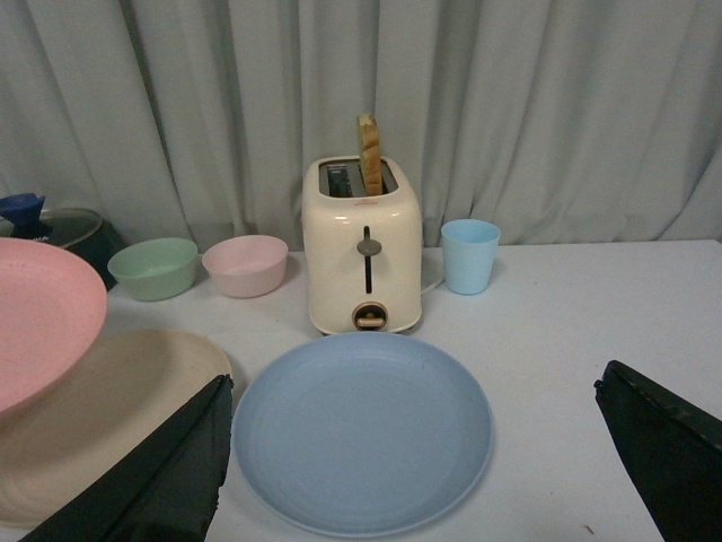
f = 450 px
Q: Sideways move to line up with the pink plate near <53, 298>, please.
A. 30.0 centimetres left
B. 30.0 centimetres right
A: A
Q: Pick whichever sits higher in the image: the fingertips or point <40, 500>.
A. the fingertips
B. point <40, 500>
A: A
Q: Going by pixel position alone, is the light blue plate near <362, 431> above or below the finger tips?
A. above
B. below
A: B
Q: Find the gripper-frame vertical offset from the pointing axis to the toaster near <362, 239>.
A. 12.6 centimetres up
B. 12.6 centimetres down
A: B
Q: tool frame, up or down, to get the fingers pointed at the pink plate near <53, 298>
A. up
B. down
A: B
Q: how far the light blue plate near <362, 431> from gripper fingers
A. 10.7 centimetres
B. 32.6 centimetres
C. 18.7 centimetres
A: B
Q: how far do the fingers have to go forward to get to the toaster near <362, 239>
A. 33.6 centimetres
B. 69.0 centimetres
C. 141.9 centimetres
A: A
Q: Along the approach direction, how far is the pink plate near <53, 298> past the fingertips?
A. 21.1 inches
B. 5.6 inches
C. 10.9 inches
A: C
